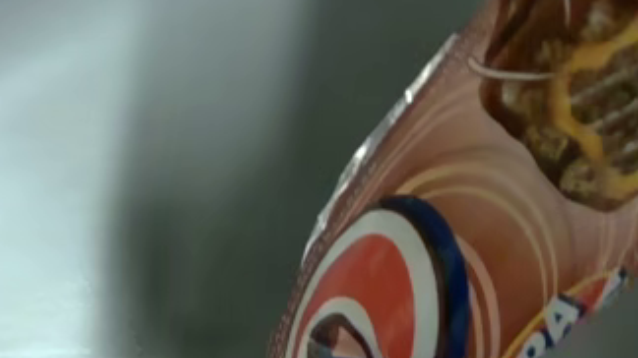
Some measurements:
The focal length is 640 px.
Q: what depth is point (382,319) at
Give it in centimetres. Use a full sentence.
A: The estimated depth of point (382,319) from the camera is 7.5 cm.
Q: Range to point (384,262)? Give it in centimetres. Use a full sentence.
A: Measured from the camera, point (384,262) is 7.6 cm away.
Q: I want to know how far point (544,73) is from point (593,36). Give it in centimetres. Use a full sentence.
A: Measured in 3D, the distance from point (544,73) to point (593,36) is 0.7 cm.
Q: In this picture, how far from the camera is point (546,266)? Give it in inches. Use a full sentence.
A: The estimated depth of point (546,266) from the camera is 2.9 in.
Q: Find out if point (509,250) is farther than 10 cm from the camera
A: no
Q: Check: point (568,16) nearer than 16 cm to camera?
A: yes
